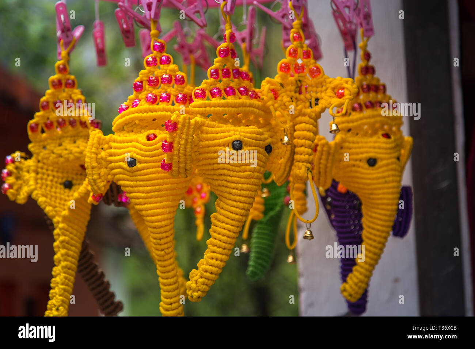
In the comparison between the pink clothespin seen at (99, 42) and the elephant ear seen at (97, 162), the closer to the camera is the elephant ear.
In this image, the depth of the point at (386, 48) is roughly one thousand one hundred eleven millimetres.
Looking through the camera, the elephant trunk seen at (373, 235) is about eight hundred fifty-three millimetres away.
